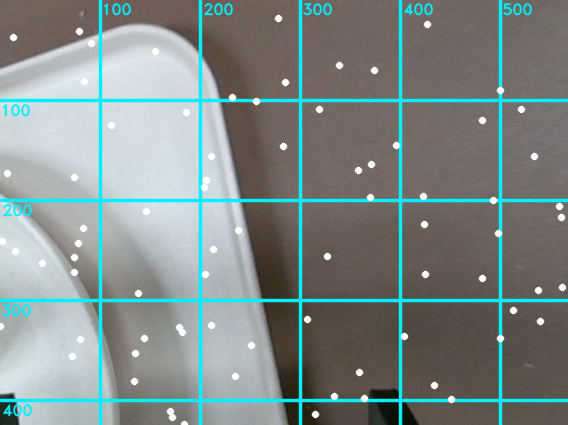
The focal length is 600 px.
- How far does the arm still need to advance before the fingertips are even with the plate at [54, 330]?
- 3.1 inches
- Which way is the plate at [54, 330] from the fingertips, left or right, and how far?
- 2.4 inches left
